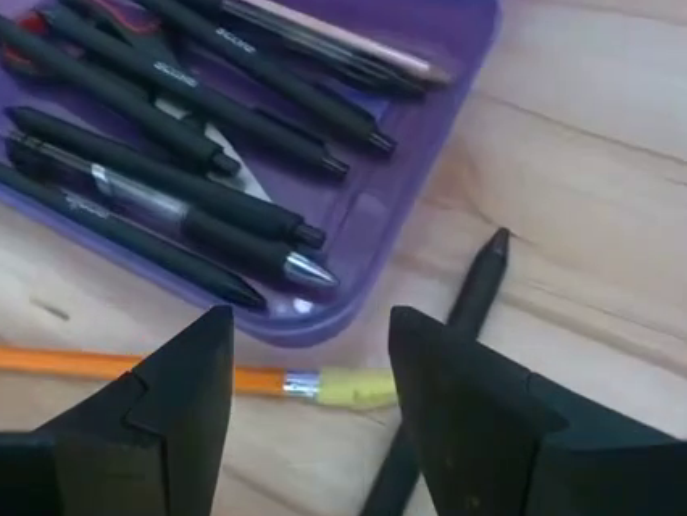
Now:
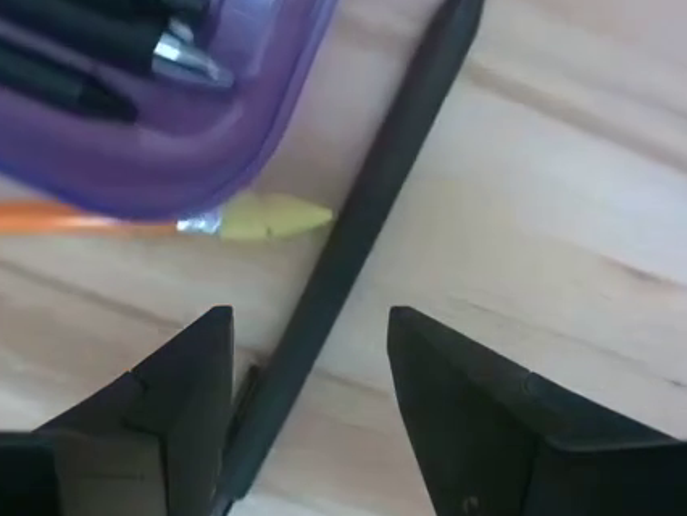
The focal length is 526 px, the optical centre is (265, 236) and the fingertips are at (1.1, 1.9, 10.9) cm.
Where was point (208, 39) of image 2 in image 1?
[321, 261]
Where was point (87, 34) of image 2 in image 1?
[246, 248]
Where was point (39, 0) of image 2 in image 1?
[222, 228]
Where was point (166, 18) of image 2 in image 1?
[296, 244]
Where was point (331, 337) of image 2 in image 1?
[405, 513]
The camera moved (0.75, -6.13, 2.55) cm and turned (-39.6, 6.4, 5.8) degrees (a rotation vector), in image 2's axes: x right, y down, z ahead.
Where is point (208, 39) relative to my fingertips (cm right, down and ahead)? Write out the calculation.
Same point in image 1: (321, 261)
Lens distortion: small
With the camera's turn undone = (321, 261) rotated by (39.6, -6.4, -5.8) degrees = (247, -162)
Parallax in y = -162 - 39 = -201 px
Pixels from centre = -162 - 236 = -398 px
Depth = (focal length · move down - pixels from centre · move ahead) / parallax = (526 · (-6.13) - (-398) · 2.55) / (-201) = (-3224.38 - (-1014.9)) / (-201) = -2209.48 / (-201) = 11.0 cm
Right of the camera = (x - centre x) · depth / focal length = (208 - 265) · 11.0 / 526 = -1.2 cm
Down from the camera = (y - centre y) · depth / focal length = (39 - 236) · 11.0 / 526 = -4.1 cm
From the fingertips = (right, down, depth) - fingertips = (-1.2, -4.1, 11.0) - (1.1, 1.9, 10.9) = (-2.3, -6.0, 0.1) cm
Is that point where the fingertips would close? no
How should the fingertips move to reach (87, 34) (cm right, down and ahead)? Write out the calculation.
Same point in image 1: (246, 248)
Lens distortion: small
With the camera's turn undone = (246, 248) rotated by (39.6, -6.4, -5.8) degrees = (150, -175)
Parallax in y = -175 - 34 = -209 px
Pixels from centre = -175 - 236 = -411 px
Depth = (focal length · move down - pixels from centre · move ahead) / parallax = (526 · (-6.13) - (-411) · 2.55) / (-209) = (-3224.38 - (-1048.05)) / (-209) = -2176.33 / (-209) = 10.4 cm
Right of the camera = (x - centre x) · depth / focal length = (87 - 265) · 10.4 / 526 = -3.5 cm
Down from the camera = (y - centre y) · depth / focal length = (34 - 236) · 10.4 / 526 = -4.0 cm
From the fingertips = (right, down, depth) - fingertips = (-3.5, -4.0, 10.4) - (1.1, 1.9, 10.9) = (-4.6, -5.9, -0.5) cm
Is that point where the fingertips would close? no
